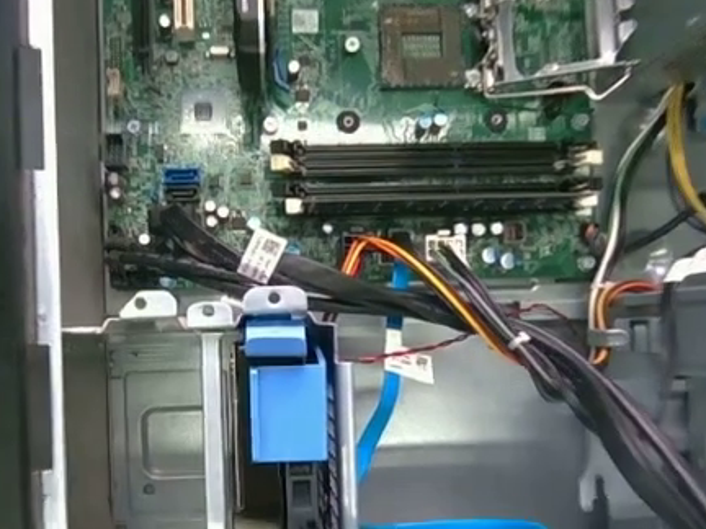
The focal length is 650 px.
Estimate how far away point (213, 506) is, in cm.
17.8
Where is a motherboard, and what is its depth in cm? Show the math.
Location: (301, 69)
Edge pixels: (105, 102), (590, 102)
Span in pixels = 590 − 105 = 485 px
Real span ≈ 24.2 cm
Distance from the camera = focal length × real span / span in pixels = 650 × 24.2 / 485 = 32.4 cm
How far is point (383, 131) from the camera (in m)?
0.322
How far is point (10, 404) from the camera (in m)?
0.157
